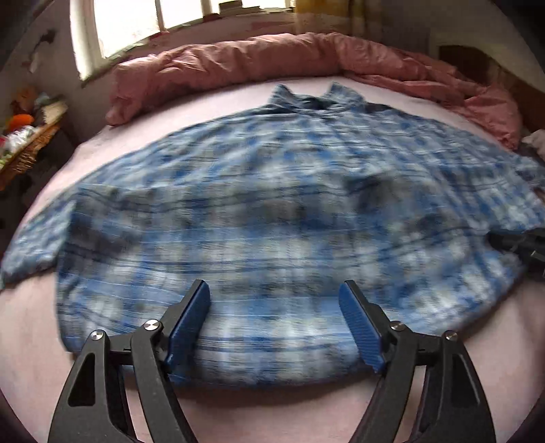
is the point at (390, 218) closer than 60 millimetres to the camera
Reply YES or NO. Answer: NO
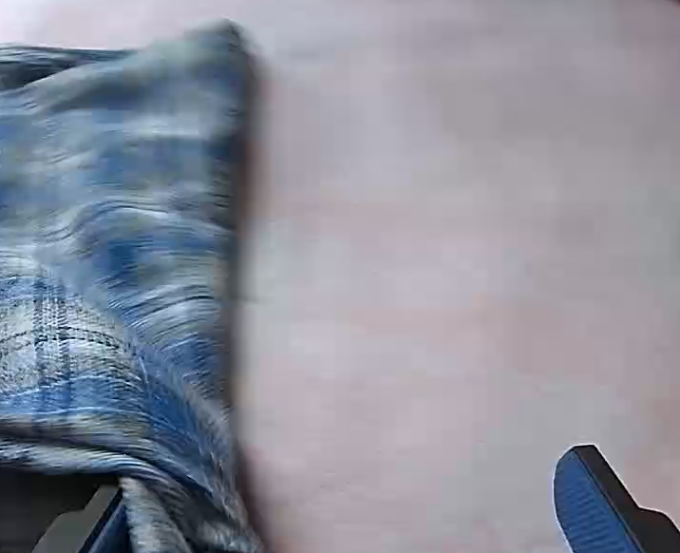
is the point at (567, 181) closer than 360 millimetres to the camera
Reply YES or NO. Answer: YES
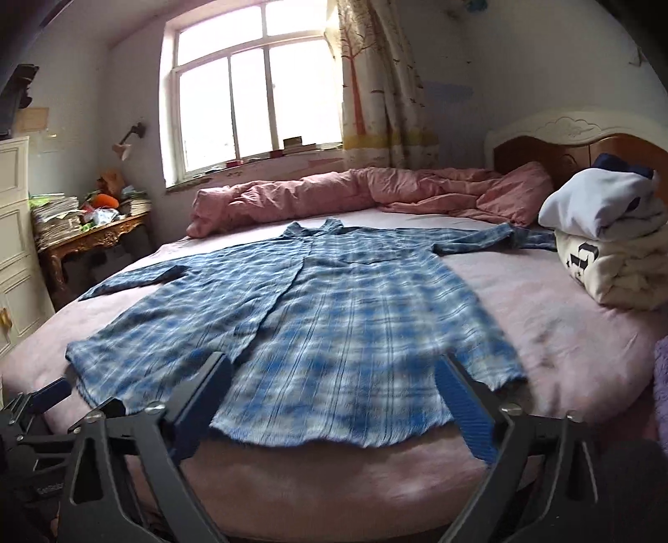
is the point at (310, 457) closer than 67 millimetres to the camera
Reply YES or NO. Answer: NO
